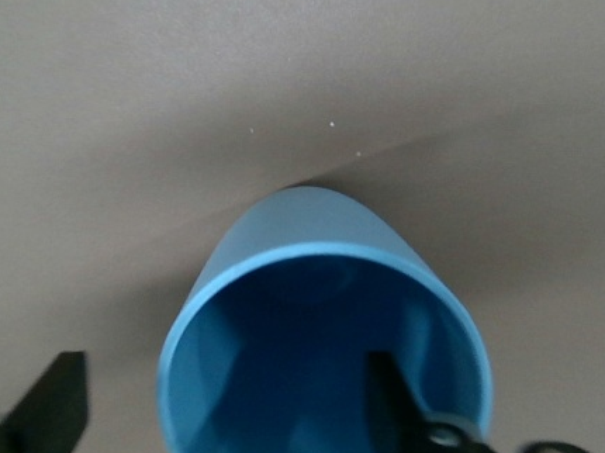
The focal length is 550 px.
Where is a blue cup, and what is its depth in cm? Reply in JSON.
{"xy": [310, 284], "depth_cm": 23.6}
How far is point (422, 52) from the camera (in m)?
0.215
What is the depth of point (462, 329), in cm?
14.0
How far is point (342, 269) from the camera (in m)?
0.234
